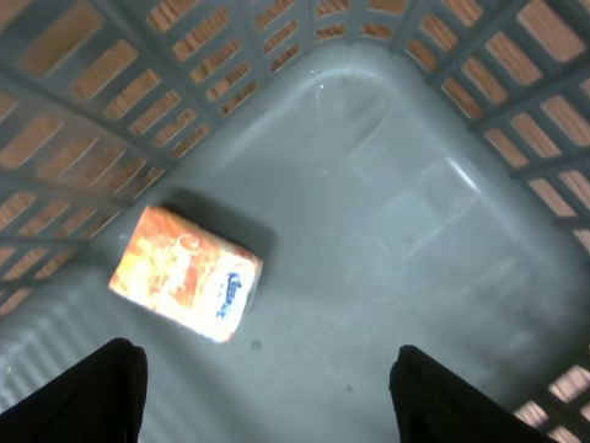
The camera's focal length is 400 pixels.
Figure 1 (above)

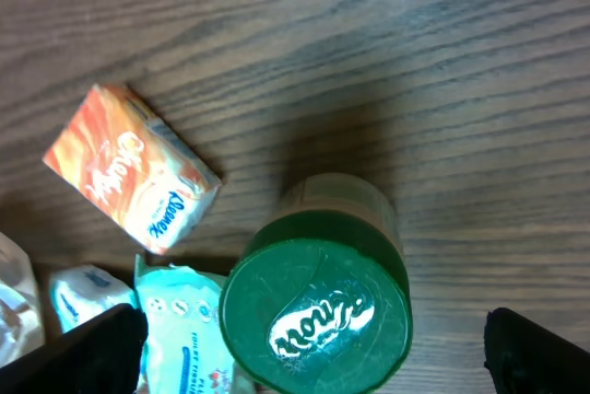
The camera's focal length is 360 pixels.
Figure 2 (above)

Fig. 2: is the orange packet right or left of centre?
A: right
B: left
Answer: B
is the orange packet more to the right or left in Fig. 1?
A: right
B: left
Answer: B
